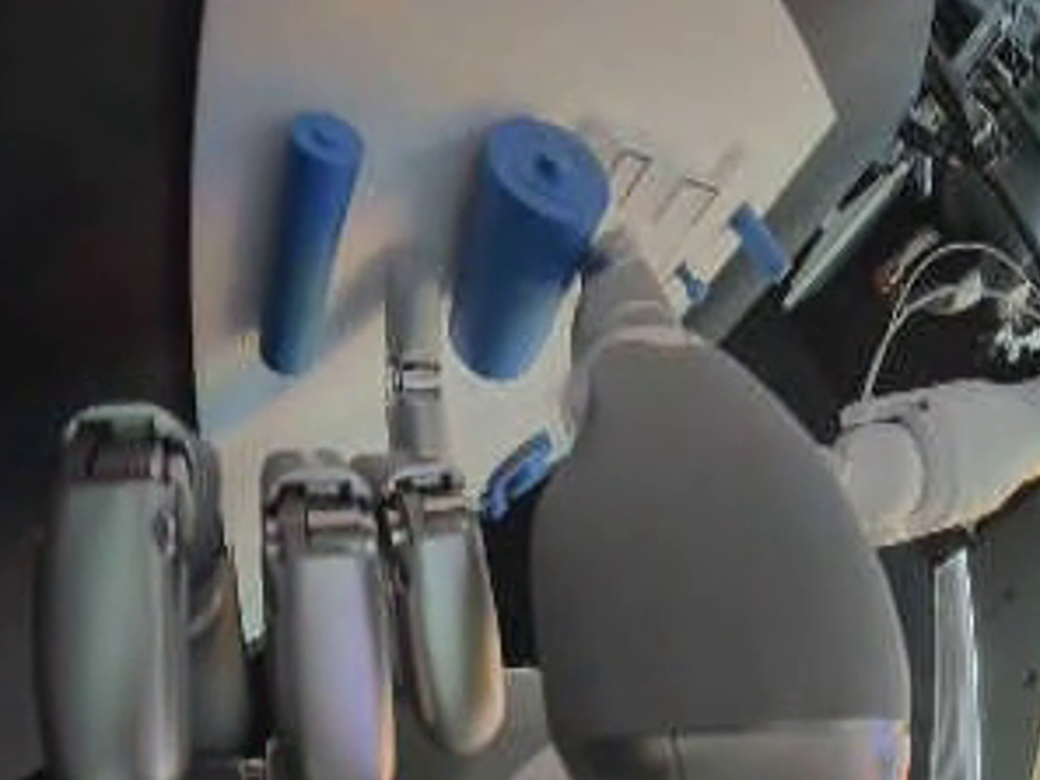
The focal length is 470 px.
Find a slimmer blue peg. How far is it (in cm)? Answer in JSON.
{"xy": [309, 236], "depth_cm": 8.0}
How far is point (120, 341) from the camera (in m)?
0.088
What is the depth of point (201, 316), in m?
0.095
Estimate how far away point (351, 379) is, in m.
0.153
